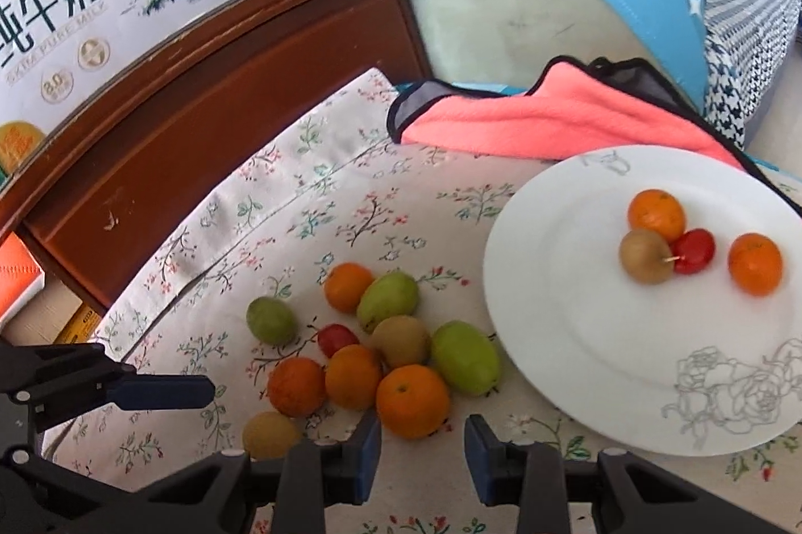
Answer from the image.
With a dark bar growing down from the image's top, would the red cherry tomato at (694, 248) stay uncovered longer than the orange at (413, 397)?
no
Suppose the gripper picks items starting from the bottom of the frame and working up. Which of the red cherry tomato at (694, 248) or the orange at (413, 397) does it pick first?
the orange
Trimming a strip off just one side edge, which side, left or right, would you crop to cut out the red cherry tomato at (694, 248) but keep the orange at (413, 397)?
right
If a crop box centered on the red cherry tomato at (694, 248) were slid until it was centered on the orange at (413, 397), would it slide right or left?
left
